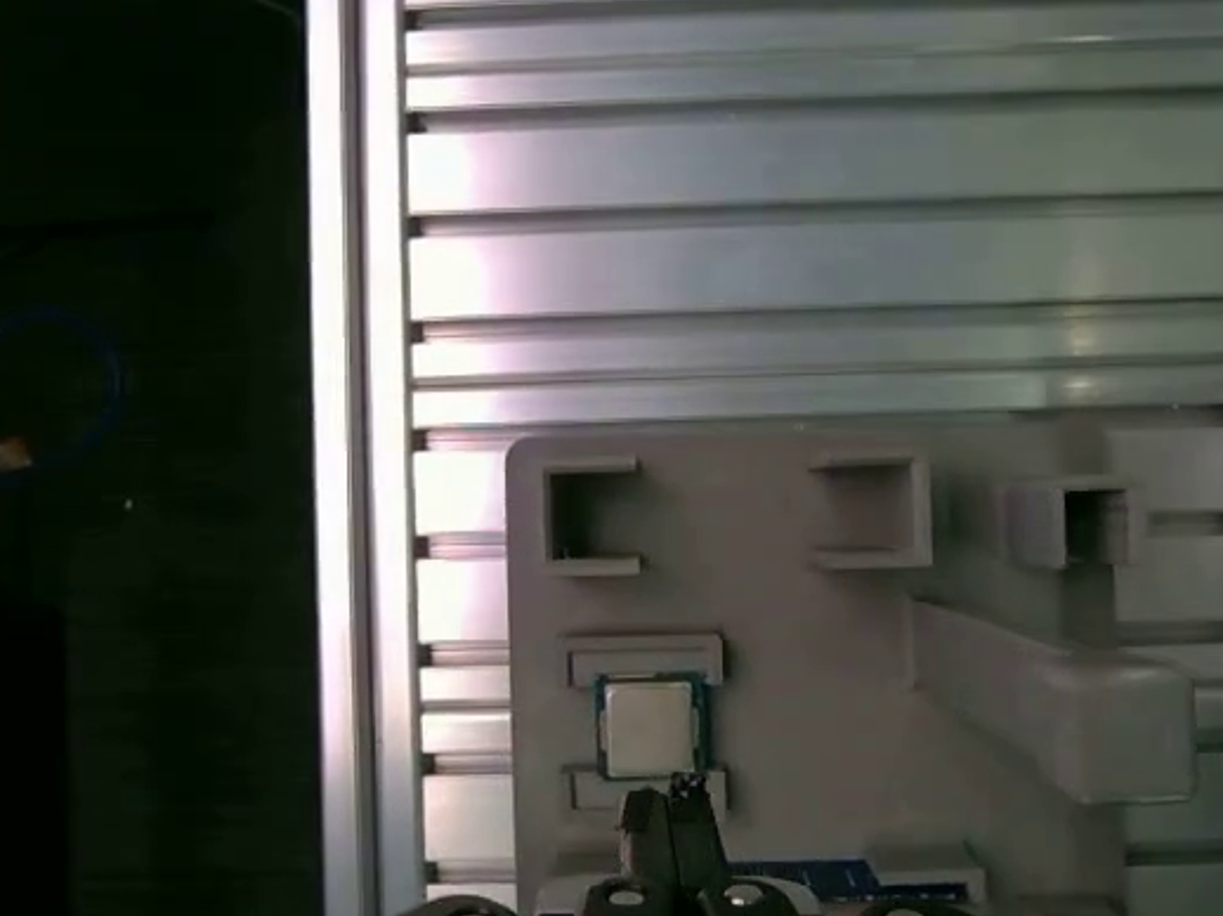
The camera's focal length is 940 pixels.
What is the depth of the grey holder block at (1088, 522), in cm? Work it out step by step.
True size: about 4.6 cm
Opposite edges: (1002, 522), (1143, 522)
Apparent size = 1143 - 1002 = 141 px
Depth = focal length * true size / apparent size = 940 * 4.6 / 141 = 30.7 cm
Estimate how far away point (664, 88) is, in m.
0.351
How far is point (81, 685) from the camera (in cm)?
121.7
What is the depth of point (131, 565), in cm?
122.6
